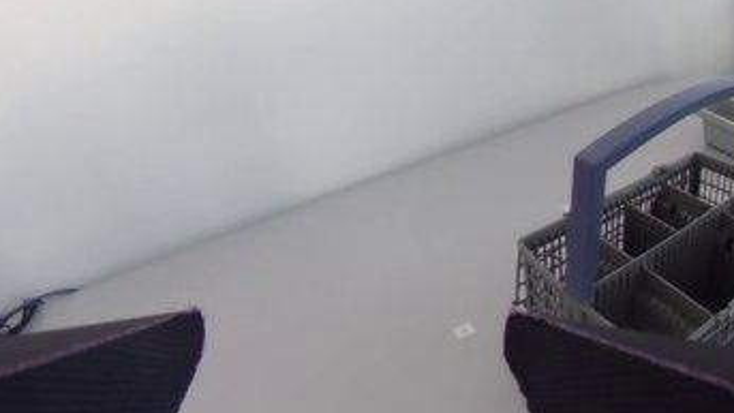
farther from camera: the point at (x=167, y=373) or the point at (x=112, y=266)?
1. the point at (x=112, y=266)
2. the point at (x=167, y=373)
Answer: 1.
What is the distance between the camera and the basket at (x=675, y=264)?
1. 12 inches
2. 22 inches
3. 7 inches
Answer: 1.
What's the depth to the point at (x=24, y=234)?
1. 12 inches
2. 25 inches
Answer: 2.
